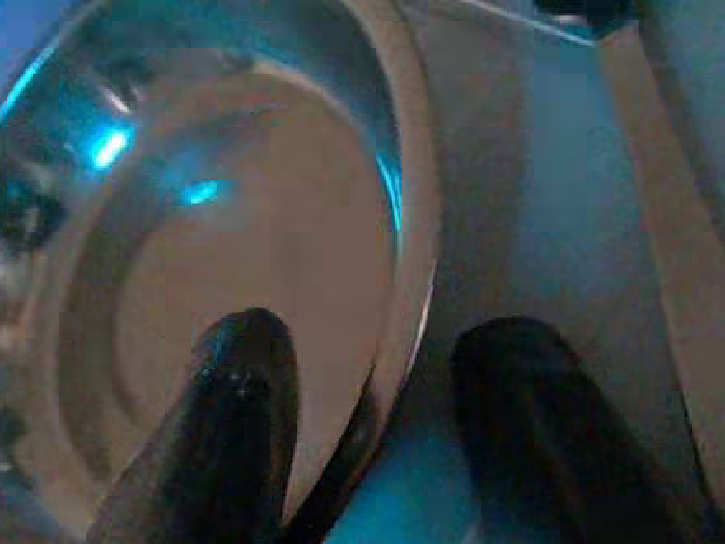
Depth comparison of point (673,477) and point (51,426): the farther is point (51,426).
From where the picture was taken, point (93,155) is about 18 centimeters away.
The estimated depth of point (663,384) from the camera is 8 centimeters.
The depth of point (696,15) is 10 centimeters.
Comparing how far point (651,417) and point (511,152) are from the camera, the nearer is point (651,417).
